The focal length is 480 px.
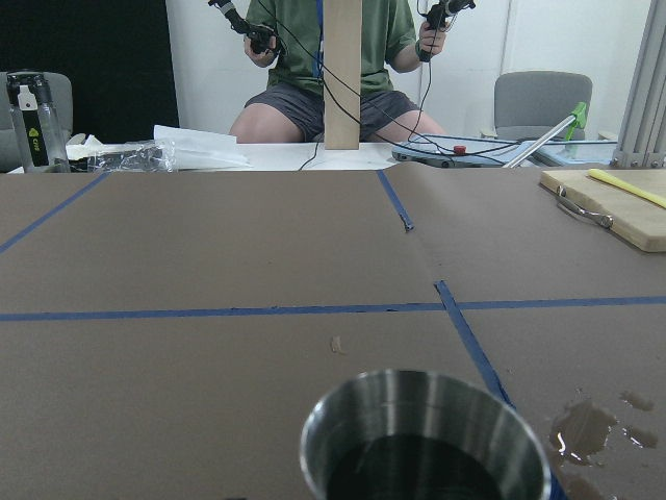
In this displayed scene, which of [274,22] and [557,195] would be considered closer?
[557,195]

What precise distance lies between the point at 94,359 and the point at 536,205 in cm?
49.9

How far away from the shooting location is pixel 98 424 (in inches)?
10.30

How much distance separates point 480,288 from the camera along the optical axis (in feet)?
1.31

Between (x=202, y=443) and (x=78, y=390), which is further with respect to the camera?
(x=78, y=390)

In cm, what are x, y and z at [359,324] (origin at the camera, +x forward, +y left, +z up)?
(34.9, -1.9, -5.2)

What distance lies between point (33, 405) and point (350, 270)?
25.2 centimetres

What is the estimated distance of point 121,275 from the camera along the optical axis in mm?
419

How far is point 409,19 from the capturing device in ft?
5.33

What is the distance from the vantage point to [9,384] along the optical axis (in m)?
0.29

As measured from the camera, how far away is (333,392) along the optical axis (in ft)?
0.46

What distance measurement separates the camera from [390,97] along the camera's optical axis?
158.9cm

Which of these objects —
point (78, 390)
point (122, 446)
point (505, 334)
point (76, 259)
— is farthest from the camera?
point (76, 259)

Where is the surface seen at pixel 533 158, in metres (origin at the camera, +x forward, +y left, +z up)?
(1.212, -0.501, 0.235)

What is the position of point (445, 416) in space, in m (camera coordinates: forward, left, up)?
(0.146, -0.034, -0.049)

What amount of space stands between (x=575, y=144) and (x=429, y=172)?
70.7 centimetres

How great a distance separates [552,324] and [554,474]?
140mm

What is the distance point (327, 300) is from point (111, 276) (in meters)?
0.19

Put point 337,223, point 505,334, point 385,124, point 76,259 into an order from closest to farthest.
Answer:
point 505,334
point 76,259
point 337,223
point 385,124

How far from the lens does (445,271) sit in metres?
0.43

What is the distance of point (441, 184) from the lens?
0.66 metres

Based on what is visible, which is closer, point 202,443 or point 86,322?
point 202,443

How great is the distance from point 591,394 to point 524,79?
224.6 cm
